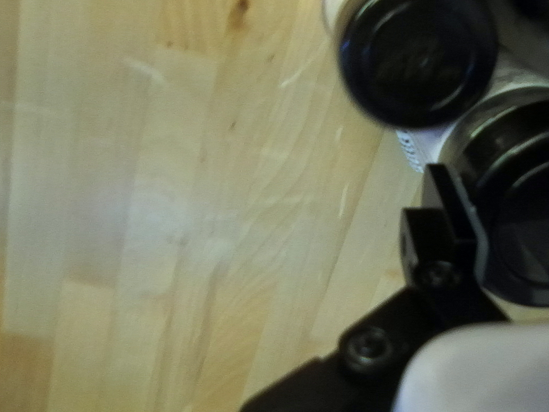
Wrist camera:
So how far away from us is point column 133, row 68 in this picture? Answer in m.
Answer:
0.259
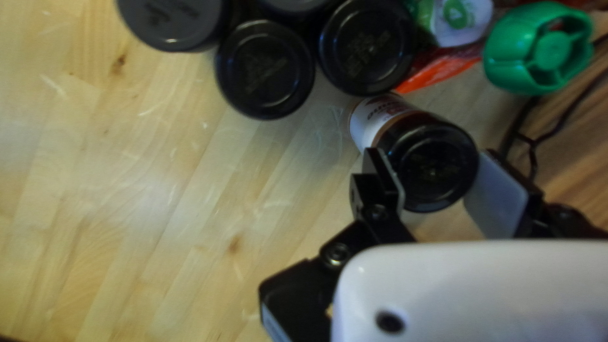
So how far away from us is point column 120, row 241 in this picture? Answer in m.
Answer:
0.293
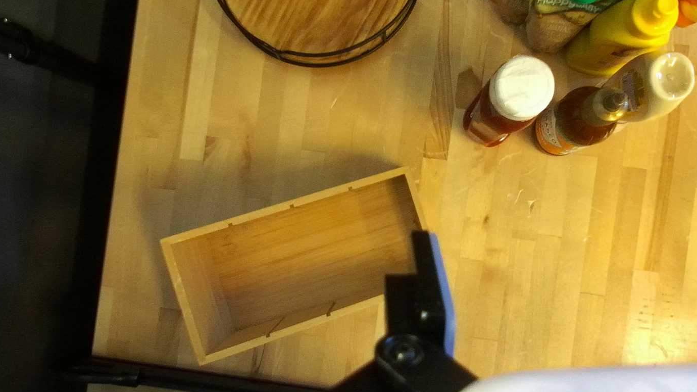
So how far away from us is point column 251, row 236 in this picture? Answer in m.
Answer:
0.618
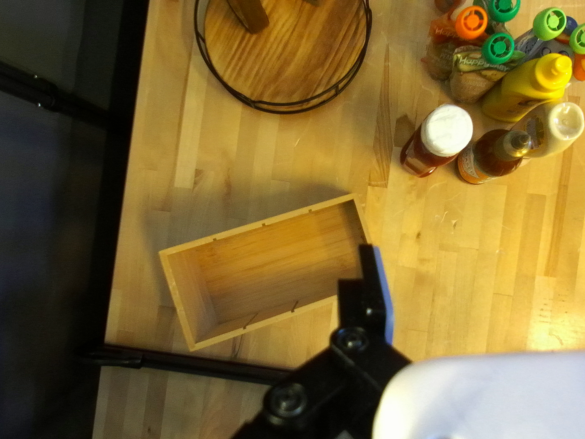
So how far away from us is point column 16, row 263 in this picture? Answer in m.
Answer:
0.667
